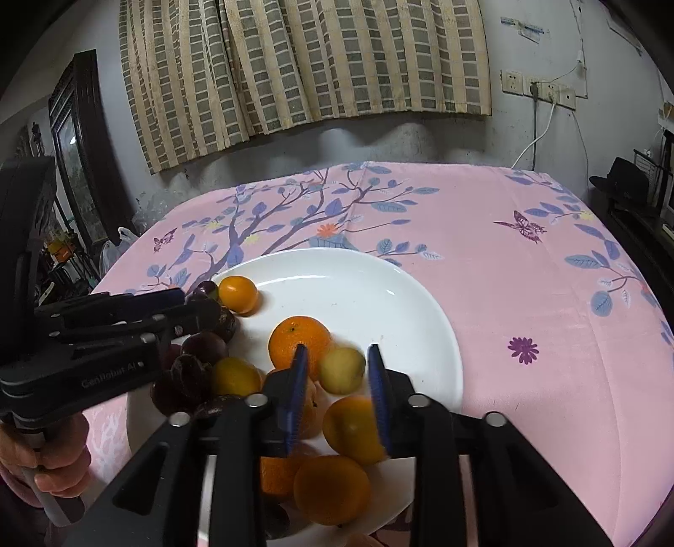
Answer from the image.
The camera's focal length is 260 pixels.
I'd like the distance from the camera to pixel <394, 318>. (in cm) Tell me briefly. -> Looks like 19.7 cm.
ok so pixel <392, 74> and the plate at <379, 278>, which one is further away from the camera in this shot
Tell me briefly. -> Probably pixel <392, 74>.
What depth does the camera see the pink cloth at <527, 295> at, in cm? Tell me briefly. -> The camera is 19.4 cm from the pink cloth at <527, 295>.
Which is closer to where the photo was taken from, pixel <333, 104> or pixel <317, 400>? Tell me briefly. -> Pixel <317, 400> is closer.
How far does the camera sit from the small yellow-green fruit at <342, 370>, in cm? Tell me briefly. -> About 15.2 cm.
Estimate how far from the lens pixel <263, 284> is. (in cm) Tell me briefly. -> The camera is 25.5 cm from pixel <263, 284>.
